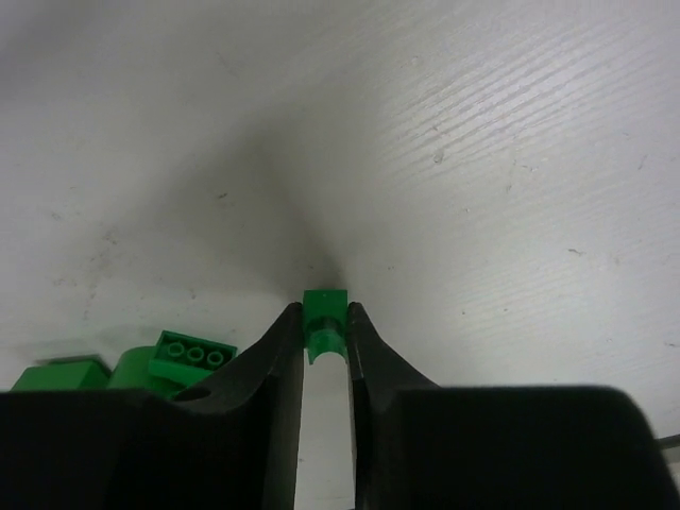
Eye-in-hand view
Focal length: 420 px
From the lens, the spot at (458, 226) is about 14.2 cm away.
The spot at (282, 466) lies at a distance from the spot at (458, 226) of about 9.5 cm.
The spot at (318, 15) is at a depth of 10.3 cm.
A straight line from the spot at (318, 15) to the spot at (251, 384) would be 8.8 cm long.
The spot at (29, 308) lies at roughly 16.5 cm from the camera.
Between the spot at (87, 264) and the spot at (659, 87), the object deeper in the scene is the spot at (87, 264).
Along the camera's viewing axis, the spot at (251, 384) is 7.8 cm out.
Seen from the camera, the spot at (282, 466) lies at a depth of 8.0 cm.
